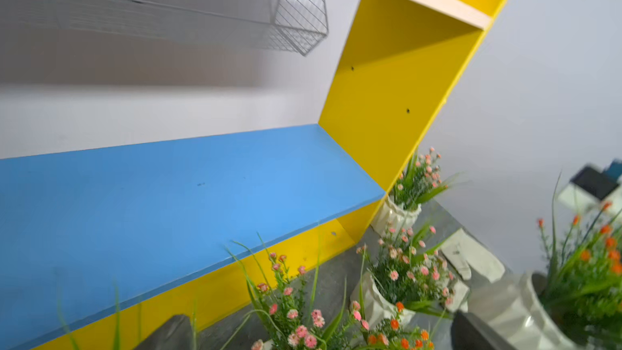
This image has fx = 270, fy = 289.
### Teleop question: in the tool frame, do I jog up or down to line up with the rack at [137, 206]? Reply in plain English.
You'd move down.

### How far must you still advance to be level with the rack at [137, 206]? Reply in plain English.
Looks like 18.7 centimetres.

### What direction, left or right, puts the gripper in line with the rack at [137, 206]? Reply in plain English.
Pretty sure it's left.

